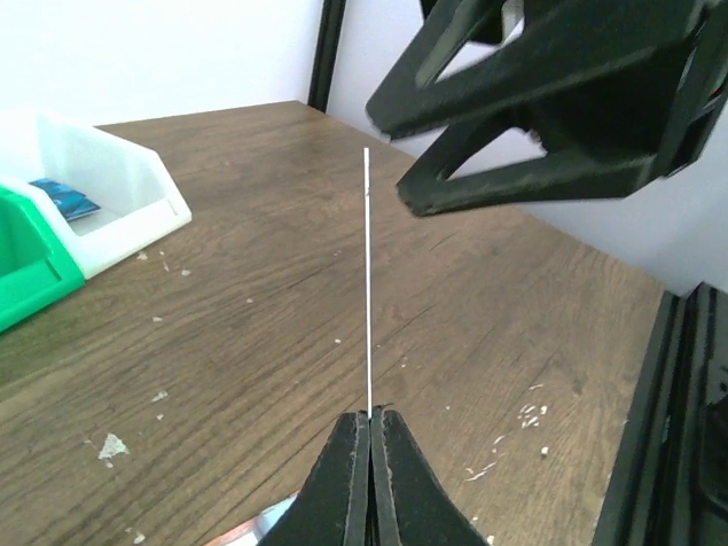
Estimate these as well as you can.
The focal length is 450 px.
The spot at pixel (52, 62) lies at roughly 53.2 centimetres from the camera.
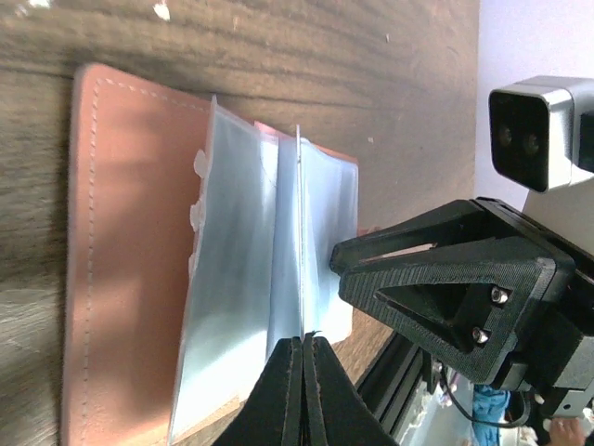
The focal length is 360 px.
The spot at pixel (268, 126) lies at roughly 14.4 centimetres from the camera.
